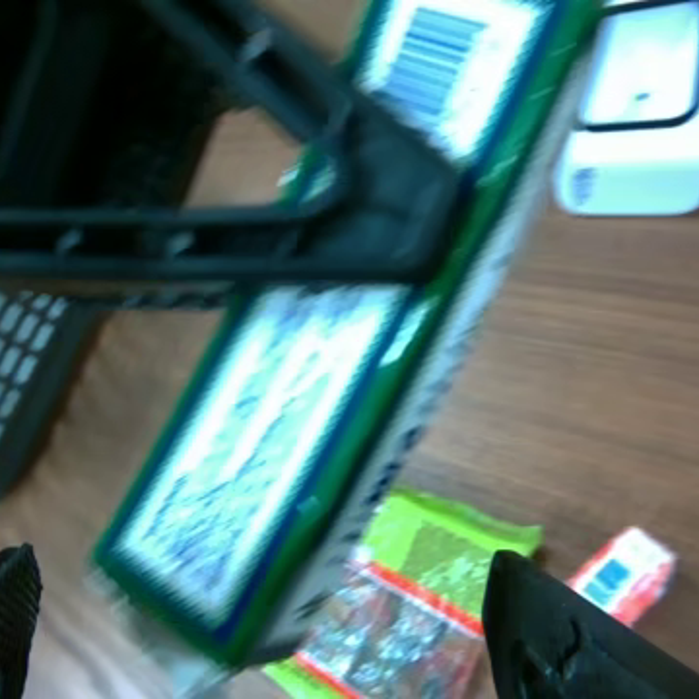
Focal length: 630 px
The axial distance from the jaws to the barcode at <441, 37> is 0.012 metres.
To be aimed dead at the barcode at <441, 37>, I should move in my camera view up.
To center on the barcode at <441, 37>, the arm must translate right.
